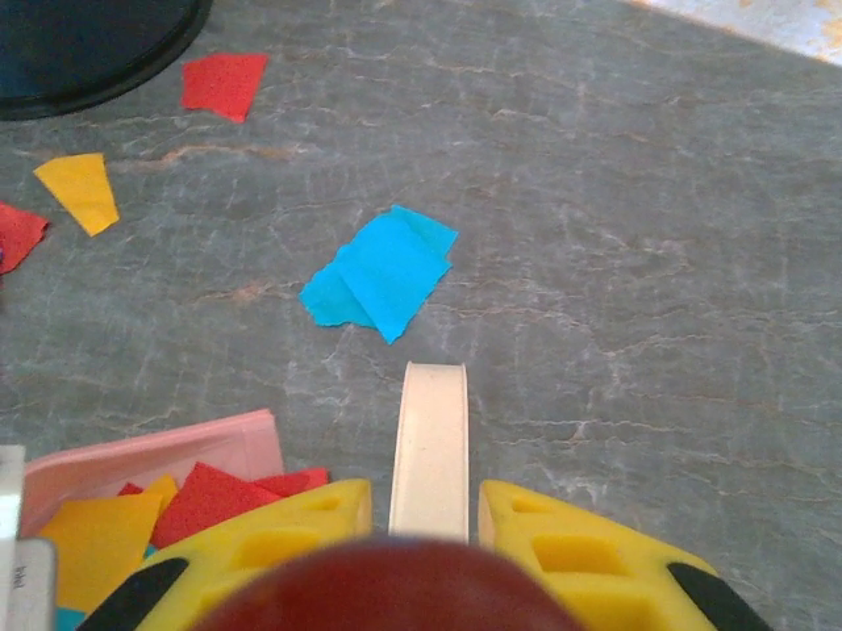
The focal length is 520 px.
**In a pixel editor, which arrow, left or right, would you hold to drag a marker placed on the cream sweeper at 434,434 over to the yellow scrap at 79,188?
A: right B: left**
B

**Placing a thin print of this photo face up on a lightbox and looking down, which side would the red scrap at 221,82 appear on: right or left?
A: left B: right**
A

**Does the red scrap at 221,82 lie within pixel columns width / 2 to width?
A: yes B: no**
B

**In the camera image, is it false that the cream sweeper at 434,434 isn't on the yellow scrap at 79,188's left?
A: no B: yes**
A

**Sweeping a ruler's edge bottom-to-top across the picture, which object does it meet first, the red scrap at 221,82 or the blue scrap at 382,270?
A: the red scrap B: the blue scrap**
B

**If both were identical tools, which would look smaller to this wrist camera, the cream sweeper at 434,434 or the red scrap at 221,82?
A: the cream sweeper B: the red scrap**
B

